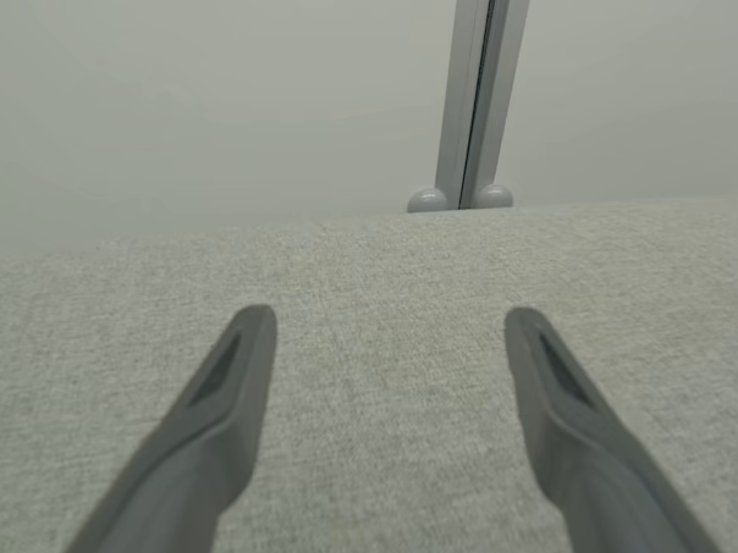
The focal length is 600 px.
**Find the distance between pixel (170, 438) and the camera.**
7.7 centimetres

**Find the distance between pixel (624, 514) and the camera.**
6.5 centimetres

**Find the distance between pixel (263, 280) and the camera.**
20.2 centimetres

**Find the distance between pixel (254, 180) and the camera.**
51.4 centimetres

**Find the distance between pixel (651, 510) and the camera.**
6.4 centimetres

